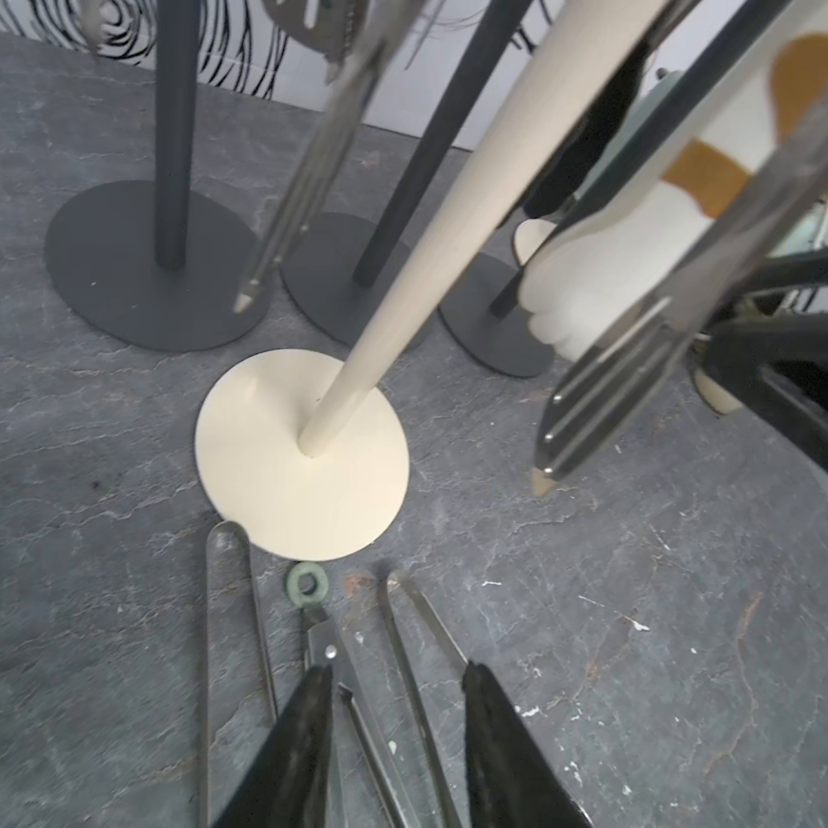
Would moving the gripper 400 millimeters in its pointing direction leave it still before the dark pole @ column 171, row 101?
No
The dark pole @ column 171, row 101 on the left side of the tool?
Yes
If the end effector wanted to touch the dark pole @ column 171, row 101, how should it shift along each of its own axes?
111 millimeters left, 116 millimeters up and 209 millimeters forward
